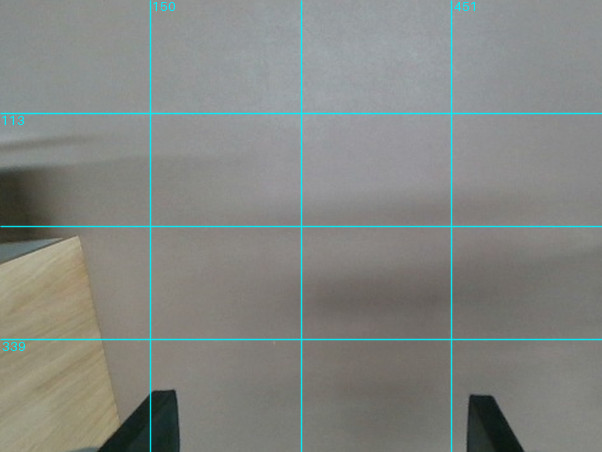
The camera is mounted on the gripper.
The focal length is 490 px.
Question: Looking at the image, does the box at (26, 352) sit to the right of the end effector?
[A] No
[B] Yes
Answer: [A]

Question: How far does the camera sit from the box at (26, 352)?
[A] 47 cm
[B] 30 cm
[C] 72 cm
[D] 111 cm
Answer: [A]

